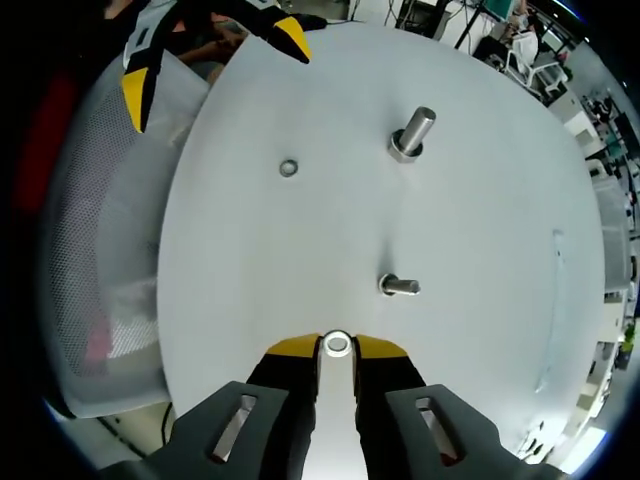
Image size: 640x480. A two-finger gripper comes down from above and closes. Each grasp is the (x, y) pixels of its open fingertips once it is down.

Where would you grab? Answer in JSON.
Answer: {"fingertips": [[397, 263], [398, 308]]}

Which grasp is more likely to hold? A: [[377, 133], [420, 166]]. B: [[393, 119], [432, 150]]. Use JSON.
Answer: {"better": "B", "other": "misses"}

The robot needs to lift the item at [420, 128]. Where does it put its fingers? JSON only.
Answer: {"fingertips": [[397, 121], [430, 146]]}

